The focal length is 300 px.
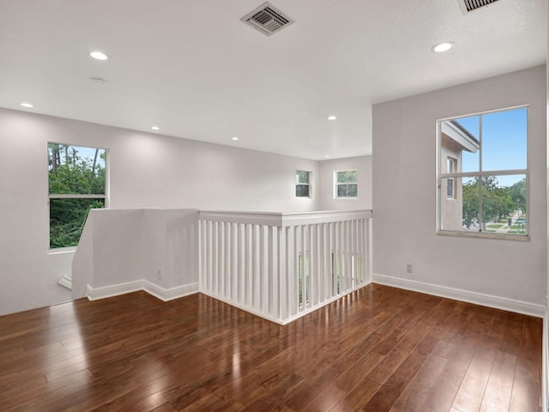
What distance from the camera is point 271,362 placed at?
2133mm

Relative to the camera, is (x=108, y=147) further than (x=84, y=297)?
Yes

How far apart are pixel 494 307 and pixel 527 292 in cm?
33

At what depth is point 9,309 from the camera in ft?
14.6

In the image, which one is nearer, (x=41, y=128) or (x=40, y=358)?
(x=40, y=358)

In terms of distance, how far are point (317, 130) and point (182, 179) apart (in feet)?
9.75

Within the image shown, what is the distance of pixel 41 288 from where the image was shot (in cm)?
466

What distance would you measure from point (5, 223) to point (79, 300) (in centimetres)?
196

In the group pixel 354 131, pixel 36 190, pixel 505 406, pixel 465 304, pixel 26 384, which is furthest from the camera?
pixel 354 131

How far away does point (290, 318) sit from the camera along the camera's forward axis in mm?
2826

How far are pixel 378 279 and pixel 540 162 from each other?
2.17m

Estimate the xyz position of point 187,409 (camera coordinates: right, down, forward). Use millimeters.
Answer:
(-495, 1164, 1710)

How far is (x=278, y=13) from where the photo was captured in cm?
218

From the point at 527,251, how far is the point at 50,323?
4712mm

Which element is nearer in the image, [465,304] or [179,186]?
[465,304]

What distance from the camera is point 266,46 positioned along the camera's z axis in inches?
104

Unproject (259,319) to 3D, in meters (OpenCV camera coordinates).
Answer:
(-0.15, 1.10, 2.87)

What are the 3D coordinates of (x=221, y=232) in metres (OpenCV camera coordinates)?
(-0.61, 0.30, 3.46)

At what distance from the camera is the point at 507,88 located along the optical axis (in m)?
3.00

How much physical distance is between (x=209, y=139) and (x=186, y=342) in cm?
481

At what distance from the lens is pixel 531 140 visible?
2855 millimetres

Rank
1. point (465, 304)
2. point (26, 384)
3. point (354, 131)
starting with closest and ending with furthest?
point (26, 384), point (465, 304), point (354, 131)

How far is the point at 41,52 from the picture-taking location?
2.78 meters
